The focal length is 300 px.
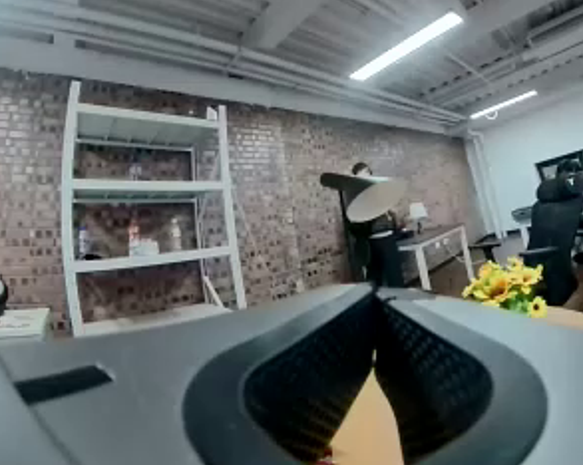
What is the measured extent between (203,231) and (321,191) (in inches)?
52.39

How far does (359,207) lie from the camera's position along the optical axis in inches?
25.65

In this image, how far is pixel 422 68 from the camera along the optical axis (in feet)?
11.073

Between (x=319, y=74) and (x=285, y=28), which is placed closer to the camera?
(x=285, y=28)

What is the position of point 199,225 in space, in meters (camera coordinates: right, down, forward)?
(-0.730, -0.039, 2.503)

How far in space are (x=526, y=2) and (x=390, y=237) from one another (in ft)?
8.735

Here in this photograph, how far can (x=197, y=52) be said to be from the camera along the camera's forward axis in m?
2.187

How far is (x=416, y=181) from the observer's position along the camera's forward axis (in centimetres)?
429.8

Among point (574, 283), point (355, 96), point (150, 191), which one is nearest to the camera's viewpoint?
point (574, 283)

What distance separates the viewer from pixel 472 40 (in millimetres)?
2246

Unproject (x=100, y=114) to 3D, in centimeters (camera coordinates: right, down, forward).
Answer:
(-112.8, -59.2, 158.3)

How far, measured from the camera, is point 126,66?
223.6cm

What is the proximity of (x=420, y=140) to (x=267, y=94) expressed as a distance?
2.919m

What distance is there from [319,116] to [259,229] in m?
1.552

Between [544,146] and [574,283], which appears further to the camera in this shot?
[544,146]

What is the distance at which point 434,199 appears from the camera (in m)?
4.514

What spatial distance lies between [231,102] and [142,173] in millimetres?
1096

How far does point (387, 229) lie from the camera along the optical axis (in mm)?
2828

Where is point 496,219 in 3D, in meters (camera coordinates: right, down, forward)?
(3.823, -0.045, 4.916)

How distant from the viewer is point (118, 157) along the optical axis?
2217 millimetres

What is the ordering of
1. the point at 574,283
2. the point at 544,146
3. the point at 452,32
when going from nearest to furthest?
1. the point at 574,283
2. the point at 452,32
3. the point at 544,146

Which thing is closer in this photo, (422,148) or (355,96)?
(355,96)

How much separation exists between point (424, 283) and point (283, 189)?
64.30 inches
